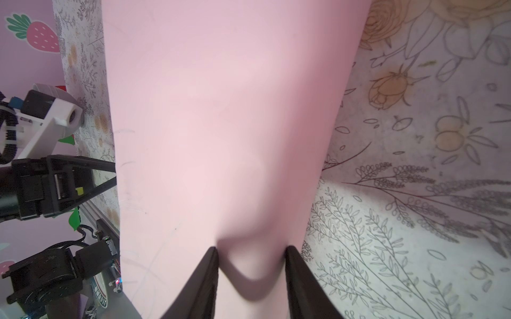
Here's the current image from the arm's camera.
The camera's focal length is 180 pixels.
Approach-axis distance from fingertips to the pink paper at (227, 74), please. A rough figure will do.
0.02 m in the pointing direction.
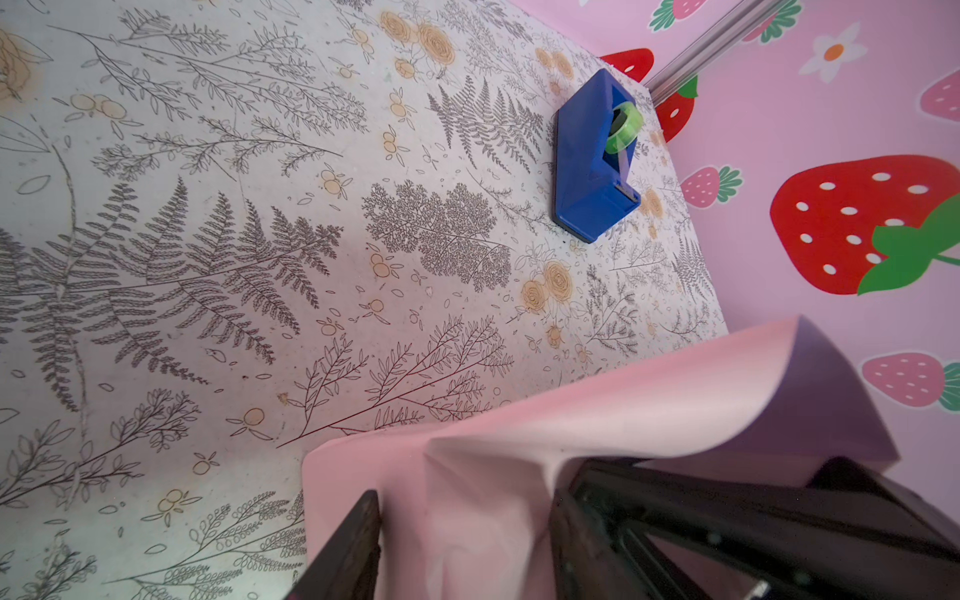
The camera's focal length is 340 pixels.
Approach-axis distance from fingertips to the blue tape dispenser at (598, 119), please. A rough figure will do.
0.32 m in the pointing direction.
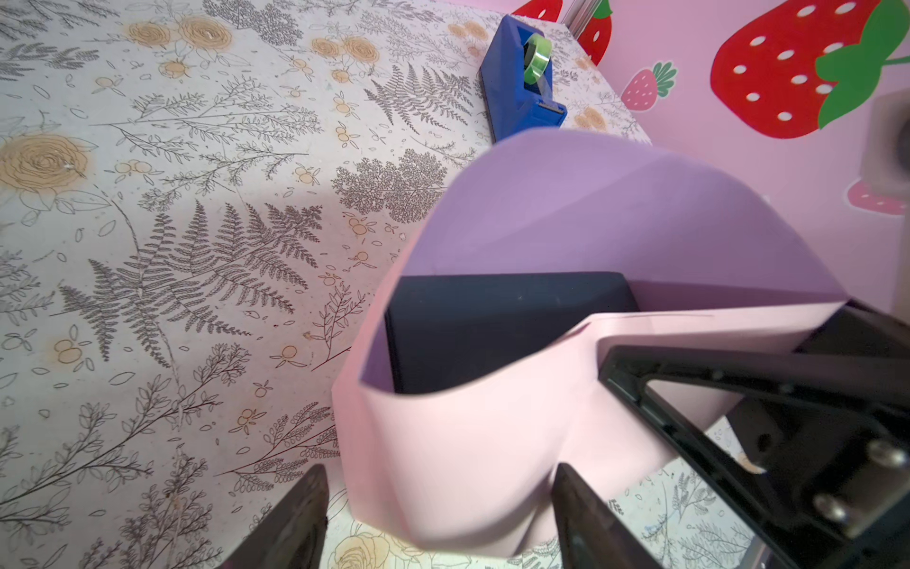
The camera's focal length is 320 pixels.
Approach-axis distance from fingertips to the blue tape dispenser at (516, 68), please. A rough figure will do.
0.36 m in the pointing direction.
